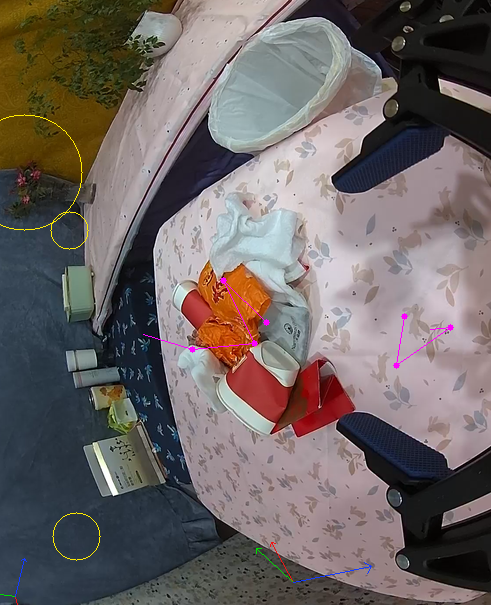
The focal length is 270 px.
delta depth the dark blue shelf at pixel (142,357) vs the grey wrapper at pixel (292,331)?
about 44.9 cm
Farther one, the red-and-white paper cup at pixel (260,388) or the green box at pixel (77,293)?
the green box
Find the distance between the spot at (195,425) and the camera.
about 47.6 cm
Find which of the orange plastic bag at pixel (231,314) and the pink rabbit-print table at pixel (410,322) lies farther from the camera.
the orange plastic bag
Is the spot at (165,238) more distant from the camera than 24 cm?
yes
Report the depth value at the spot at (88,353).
about 92.0 cm
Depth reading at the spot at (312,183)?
about 27.0 cm
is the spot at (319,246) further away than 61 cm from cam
no
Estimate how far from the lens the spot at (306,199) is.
about 27.7 cm
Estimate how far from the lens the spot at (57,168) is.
about 89.9 cm
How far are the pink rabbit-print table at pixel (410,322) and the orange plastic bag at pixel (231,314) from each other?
about 17.6 cm
